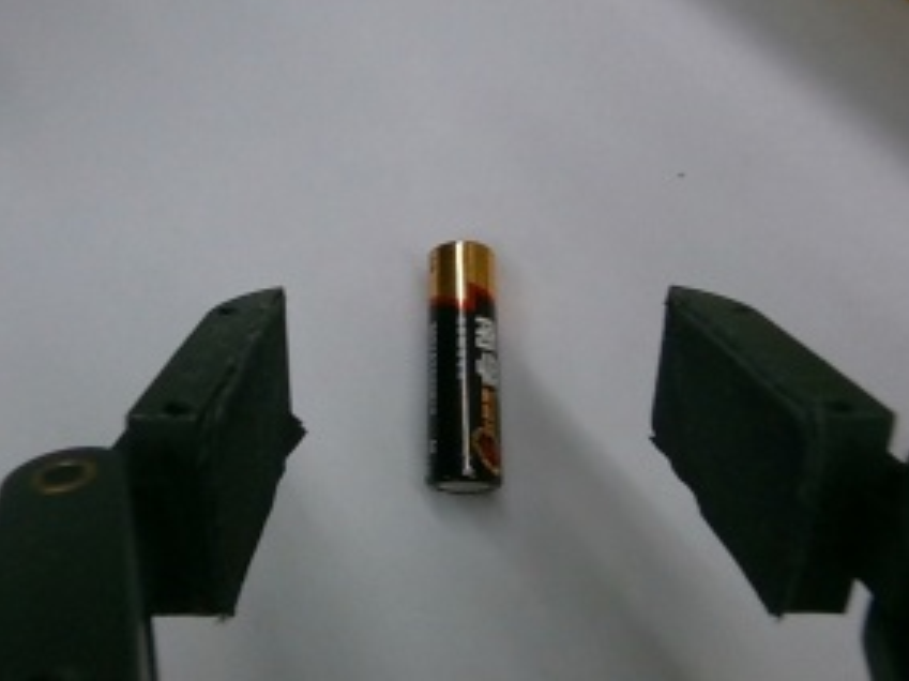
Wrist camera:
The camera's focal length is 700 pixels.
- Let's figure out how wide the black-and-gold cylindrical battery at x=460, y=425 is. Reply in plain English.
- It measures about 0.013 m.
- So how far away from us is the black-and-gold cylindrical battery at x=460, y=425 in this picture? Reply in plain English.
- Its depth is about 0.127 m.
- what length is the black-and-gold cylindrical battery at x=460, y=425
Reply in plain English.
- close to 0.049 m
